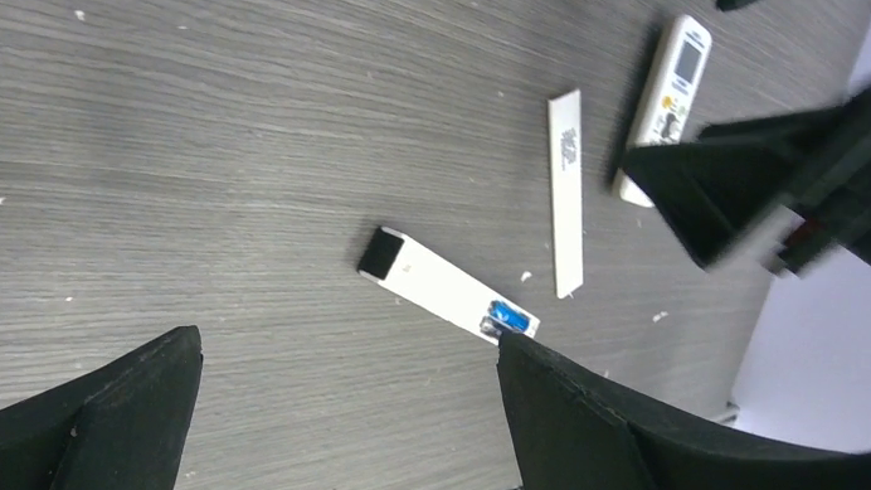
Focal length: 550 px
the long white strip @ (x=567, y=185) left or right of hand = right
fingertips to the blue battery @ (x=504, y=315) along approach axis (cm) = 12.0
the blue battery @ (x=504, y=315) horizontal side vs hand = right
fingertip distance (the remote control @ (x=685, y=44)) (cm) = 37.3
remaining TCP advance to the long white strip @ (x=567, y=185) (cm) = 20.7
